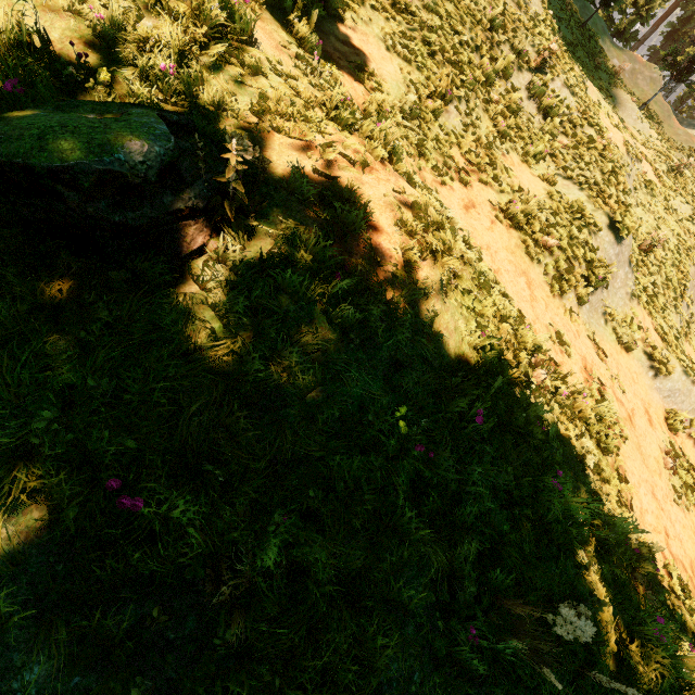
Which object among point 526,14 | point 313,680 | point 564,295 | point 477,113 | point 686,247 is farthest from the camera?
point 686,247

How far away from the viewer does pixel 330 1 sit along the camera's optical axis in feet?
21.5

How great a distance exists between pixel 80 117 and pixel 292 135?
1890 millimetres

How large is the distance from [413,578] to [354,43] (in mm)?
8939

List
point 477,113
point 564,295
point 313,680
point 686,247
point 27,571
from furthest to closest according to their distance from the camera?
point 686,247 → point 477,113 → point 564,295 → point 313,680 → point 27,571

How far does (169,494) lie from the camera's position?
1.79 meters

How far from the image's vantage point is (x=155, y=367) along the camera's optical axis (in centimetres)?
204

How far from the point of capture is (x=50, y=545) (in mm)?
1703

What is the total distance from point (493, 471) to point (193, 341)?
2451 millimetres

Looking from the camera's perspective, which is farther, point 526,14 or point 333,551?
point 526,14

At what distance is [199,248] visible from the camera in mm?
2471

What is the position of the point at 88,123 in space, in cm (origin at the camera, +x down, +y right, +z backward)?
(-130, -150, -202)

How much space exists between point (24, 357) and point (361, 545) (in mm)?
2127

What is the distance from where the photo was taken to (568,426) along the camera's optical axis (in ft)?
17.4

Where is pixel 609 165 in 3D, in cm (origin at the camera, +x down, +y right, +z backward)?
(-527, 760, -1007)

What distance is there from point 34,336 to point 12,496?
0.86m

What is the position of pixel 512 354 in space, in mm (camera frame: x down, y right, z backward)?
(82, 1905, -4023)

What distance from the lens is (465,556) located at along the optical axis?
250 cm

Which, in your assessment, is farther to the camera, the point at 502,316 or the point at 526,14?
the point at 526,14

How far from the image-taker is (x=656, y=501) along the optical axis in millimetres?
6648

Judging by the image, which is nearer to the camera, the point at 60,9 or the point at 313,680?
the point at 313,680

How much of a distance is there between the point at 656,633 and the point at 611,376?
6095mm

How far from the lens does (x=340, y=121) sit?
3932 millimetres
